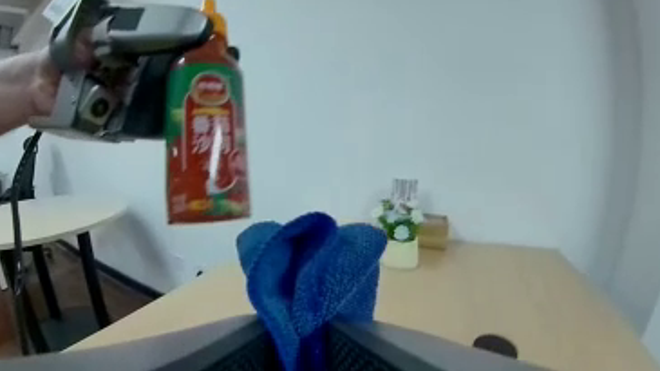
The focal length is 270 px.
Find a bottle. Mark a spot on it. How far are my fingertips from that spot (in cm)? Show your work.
Where the fingertips would meet: pixel (285, 310), depth ~ 10.7 cm
Bottle: pixel (205, 133), depth ~ 15.7 cm
Forward = object depth - fingertip depth = 15.7 - 10.7 = 5.0 cm
Right of the fingertips ~ -5.1 cm
Down from the fingertips ~ -8.2 cm
Total distance = sqrt(forward**2 + right**2 + down**2) = sqrt(5.0**2 + (-5.1)**2 + (-8.2)**2) = 10.9 cm
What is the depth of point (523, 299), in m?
0.493
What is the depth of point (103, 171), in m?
1.655
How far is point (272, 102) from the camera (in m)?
1.078
